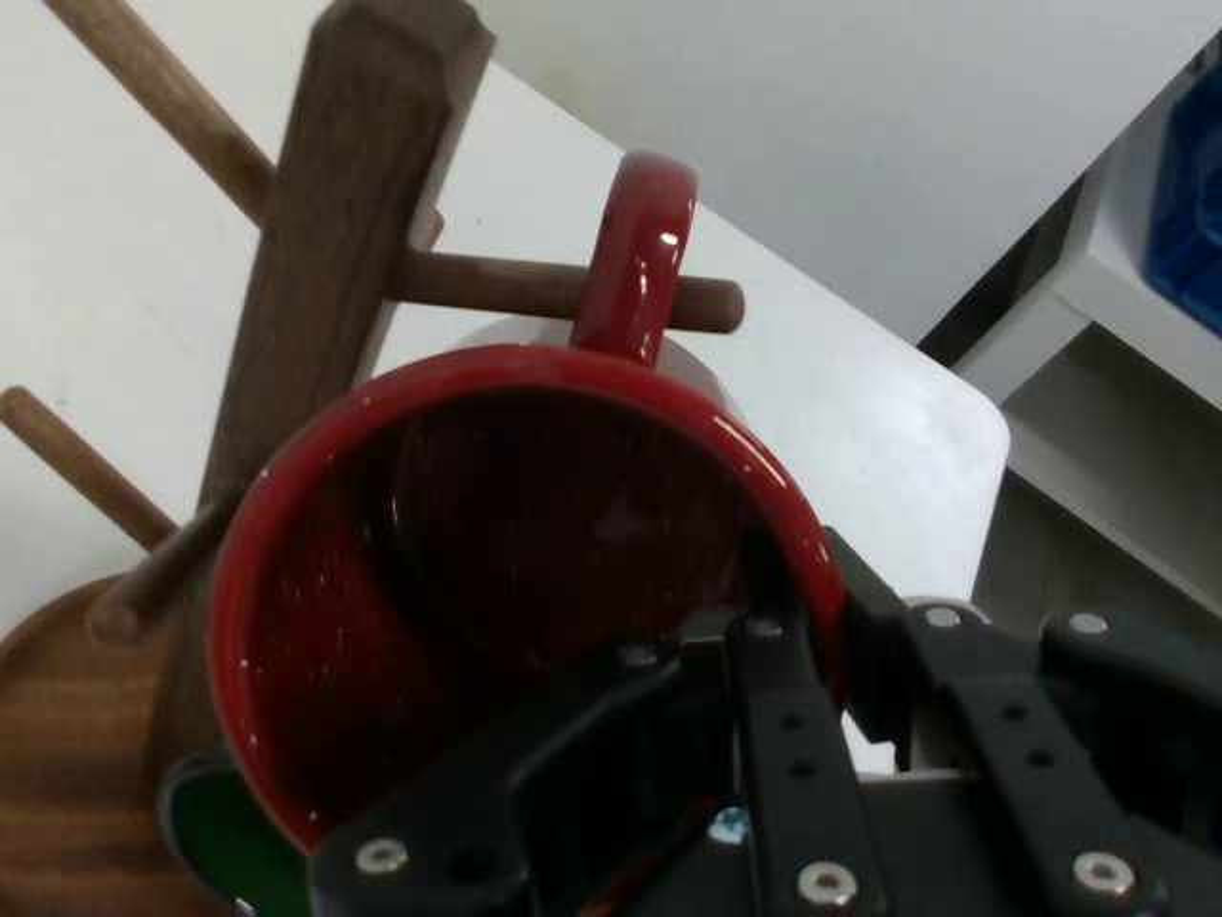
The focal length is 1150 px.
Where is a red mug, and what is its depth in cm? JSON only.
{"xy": [506, 507], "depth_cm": 23.2}
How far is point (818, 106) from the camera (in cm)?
101.1
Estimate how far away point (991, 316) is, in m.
1.485
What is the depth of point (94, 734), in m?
0.373
